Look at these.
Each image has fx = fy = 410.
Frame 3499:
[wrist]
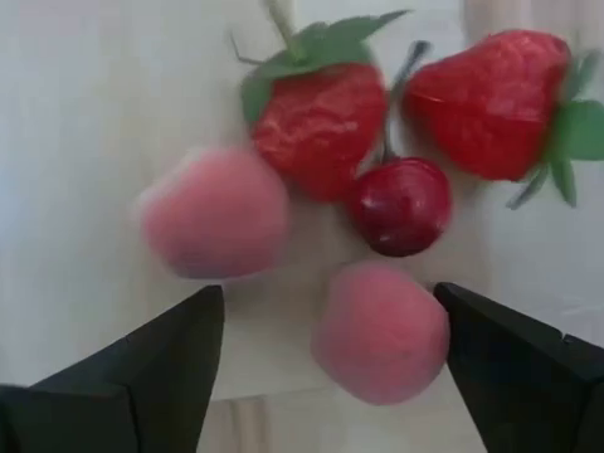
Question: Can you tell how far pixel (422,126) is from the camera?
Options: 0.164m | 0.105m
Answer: 0.105m

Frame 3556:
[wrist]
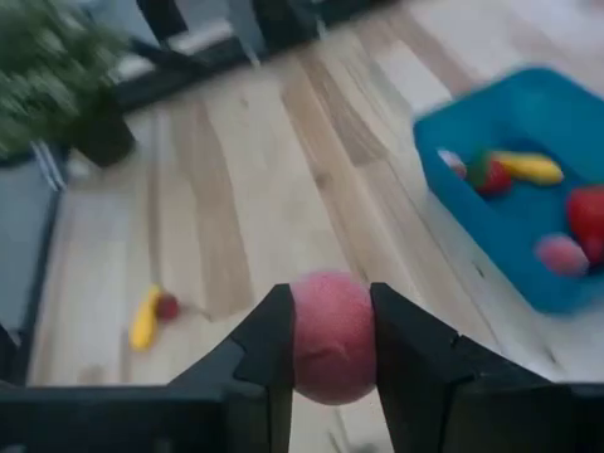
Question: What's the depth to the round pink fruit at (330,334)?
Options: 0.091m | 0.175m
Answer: 0.091m

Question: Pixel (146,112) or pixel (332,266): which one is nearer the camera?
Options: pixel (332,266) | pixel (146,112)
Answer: pixel (332,266)

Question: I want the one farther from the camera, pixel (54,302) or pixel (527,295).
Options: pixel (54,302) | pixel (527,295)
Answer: pixel (54,302)

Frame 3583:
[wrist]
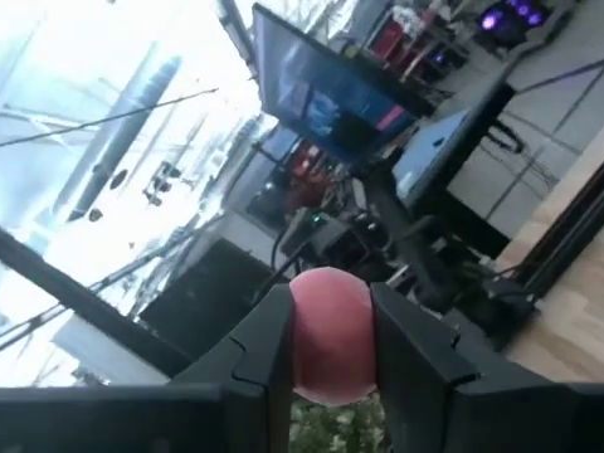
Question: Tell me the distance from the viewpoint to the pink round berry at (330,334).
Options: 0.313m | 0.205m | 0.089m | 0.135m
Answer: 0.089m

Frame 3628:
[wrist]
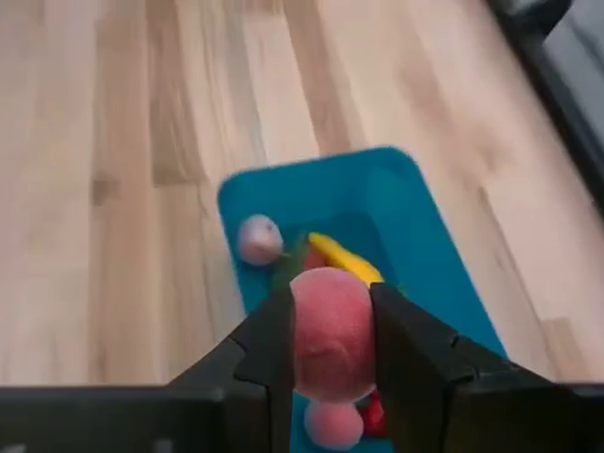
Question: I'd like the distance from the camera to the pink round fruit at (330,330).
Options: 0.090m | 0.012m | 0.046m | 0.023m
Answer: 0.090m

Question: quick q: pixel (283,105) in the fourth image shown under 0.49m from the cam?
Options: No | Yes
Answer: Yes

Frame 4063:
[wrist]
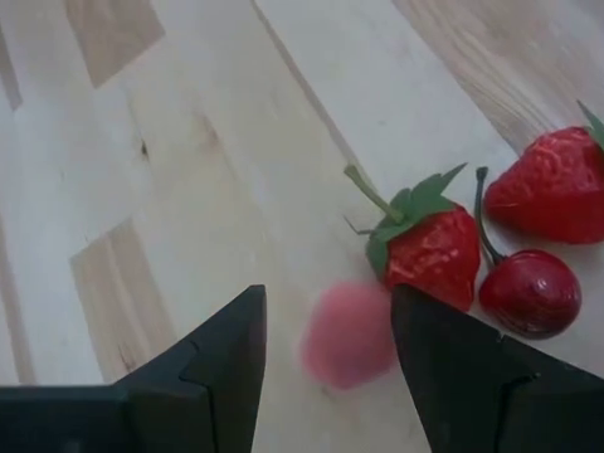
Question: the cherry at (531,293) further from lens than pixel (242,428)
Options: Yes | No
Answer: Yes

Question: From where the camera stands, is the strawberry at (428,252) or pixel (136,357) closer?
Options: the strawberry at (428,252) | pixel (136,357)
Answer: the strawberry at (428,252)

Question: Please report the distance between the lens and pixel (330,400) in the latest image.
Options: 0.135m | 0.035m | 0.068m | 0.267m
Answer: 0.135m

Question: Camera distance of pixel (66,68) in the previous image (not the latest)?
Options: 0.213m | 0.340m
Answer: 0.340m

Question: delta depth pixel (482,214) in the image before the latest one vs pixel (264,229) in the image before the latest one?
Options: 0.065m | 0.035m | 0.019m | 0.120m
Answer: 0.065m

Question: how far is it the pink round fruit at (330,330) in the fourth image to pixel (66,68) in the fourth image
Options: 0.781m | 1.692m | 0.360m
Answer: 0.360m

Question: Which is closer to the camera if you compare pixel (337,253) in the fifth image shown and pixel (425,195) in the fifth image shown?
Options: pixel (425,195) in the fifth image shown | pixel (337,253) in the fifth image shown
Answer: pixel (425,195) in the fifth image shown

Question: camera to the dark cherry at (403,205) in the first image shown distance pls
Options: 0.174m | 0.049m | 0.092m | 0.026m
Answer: 0.092m

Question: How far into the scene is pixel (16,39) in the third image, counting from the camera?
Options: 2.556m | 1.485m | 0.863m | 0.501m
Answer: 2.556m

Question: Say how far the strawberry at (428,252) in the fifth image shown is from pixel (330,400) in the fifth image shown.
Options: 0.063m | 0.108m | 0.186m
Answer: 0.063m

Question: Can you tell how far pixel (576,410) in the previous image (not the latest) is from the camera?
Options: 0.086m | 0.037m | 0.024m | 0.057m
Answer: 0.037m

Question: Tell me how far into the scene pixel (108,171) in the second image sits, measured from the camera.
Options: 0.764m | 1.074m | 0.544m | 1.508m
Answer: 0.544m

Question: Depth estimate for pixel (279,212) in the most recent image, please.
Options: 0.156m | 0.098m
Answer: 0.156m

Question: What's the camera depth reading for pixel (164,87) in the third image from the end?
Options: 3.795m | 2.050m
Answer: 3.795m

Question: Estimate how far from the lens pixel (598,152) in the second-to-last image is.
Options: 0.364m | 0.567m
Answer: 0.364m

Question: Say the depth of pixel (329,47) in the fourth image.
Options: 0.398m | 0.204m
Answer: 0.398m

